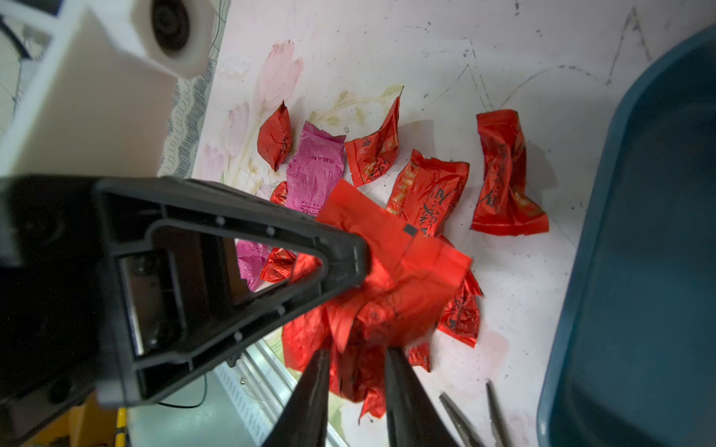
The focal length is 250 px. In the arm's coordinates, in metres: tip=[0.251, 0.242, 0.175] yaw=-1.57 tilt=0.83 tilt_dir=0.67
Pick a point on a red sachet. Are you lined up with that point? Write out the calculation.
Red sachet: pixel (508, 215)
Going straight down, the gripper lands at: (356, 361)
Error right in the image ≈ 0.047 m
Error up in the image ≈ 0.068 m
Image right, in the arm's axes = (cos(yaw), sin(yaw)) = (cos(-1.57), sin(-1.57)) = (0.001, -1.000)
Image up, in the arm's axes = (-sin(yaw), cos(yaw)) = (1.000, 0.001)
Move = error right * image right + error up * image up = 0.047 * (0.001, -1.000) + 0.068 * (1.000, 0.001) = (0.068, -0.047) m
New position = tip + move = (0.251, 0.242) + (0.068, -0.047) = (0.319, 0.195) m
Length of the move = sqrt(0.068^2 + (-0.047)^2) = 0.083 m
Lined up (within 0.02 m)? 0.083 >= 0.02, so no
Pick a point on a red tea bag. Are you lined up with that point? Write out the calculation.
Red tea bag: pixel (274, 143)
Going straight down, the gripper lands at: (356, 361)
Error right in the image ≈ -0.233 m
Error up in the image ≈ 0.190 m
Image right, in the arm's axes = (cos(yaw), sin(yaw)) = (cos(-1.57), sin(-1.57)) = (0.001, -1.000)
Image up, in the arm's axes = (-sin(yaw), cos(yaw)) = (1.000, 0.001)
Move = error right * image right + error up * image up = -0.233 * (0.001, -1.000) + 0.190 * (1.000, 0.001) = (0.190, 0.233) m
New position = tip + move = (0.251, 0.242) + (0.190, 0.233) = (0.441, 0.475) m
Length of the move = sqrt(0.190^2 + 0.233^2) = 0.301 m
Lined up (within 0.02 m)? 0.301 >= 0.02, so no
